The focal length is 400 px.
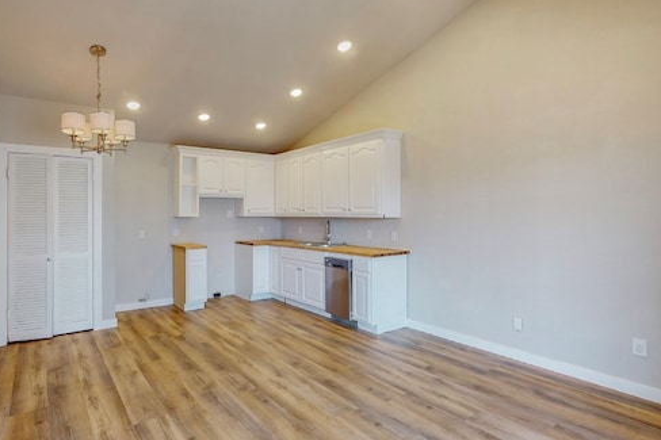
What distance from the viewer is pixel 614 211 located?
3.22 meters

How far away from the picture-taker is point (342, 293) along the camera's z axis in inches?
192

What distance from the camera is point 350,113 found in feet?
18.6

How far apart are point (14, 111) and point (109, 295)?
92.4 inches

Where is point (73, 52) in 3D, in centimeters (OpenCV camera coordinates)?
(-243, -159, 363)

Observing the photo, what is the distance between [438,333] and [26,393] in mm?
3846

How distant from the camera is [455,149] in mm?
4309

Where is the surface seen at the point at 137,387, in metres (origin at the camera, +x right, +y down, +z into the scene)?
(-1.55, 1.34, 3.17)

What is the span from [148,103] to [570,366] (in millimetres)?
5179

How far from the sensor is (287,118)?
19.1 ft

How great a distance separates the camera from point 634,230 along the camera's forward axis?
3118 mm

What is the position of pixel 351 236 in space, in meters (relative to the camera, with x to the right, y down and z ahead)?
(0.29, 0.22, 5.65)

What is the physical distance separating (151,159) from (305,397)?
13.9 feet

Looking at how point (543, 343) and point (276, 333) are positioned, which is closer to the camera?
point (543, 343)

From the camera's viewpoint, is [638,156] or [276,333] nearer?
[638,156]

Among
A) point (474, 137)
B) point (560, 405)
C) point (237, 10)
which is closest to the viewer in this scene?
point (560, 405)

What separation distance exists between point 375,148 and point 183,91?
2.39 metres

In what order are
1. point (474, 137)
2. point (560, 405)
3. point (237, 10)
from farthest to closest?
point (474, 137) > point (237, 10) > point (560, 405)

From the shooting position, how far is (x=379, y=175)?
4.74 meters

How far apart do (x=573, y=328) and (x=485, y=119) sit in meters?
2.07

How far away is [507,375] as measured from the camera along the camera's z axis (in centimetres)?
348

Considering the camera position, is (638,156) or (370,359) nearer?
(638,156)

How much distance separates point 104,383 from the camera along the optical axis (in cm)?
325
